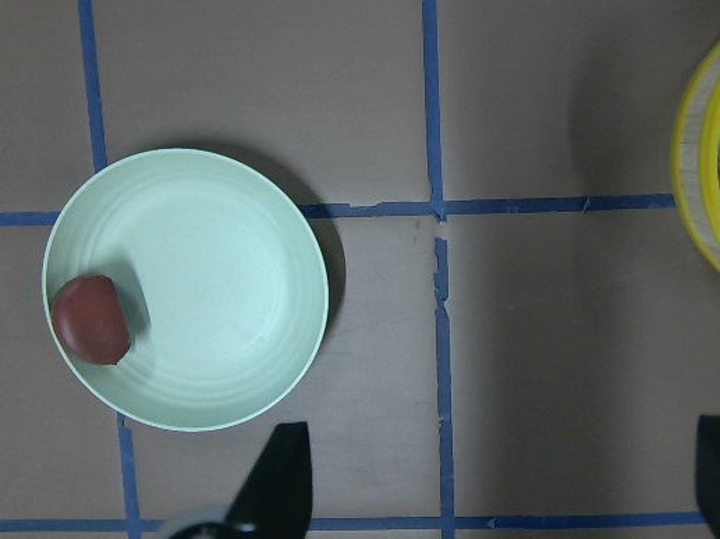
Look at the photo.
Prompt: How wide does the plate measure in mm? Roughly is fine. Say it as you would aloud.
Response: one hundred ninety-eight millimetres

